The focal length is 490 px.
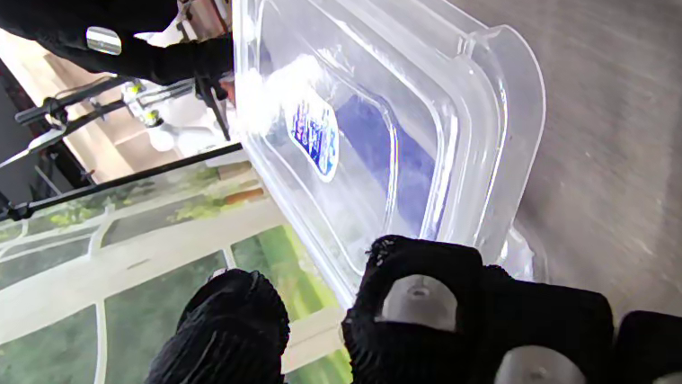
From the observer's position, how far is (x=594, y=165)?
0.159m

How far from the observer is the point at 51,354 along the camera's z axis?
0.740 m

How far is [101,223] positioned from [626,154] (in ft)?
3.394

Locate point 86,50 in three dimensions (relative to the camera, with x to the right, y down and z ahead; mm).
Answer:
(-127, -71, 265)

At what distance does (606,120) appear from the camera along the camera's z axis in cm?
14.5

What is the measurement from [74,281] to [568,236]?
2.882 feet

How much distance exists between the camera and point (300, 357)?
639 mm

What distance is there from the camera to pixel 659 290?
0.150 m

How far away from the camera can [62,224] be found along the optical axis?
1.045 meters

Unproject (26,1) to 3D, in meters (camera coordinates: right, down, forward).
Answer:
(-0.148, -0.090, 0.251)

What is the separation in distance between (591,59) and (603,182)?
4.2 cm

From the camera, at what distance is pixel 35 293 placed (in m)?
0.869

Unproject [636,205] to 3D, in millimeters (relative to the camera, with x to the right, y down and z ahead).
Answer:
(93, 4, 145)

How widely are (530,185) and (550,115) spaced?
44 mm

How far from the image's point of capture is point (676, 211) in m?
0.130

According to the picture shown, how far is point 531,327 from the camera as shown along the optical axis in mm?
89

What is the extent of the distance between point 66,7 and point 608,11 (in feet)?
0.818
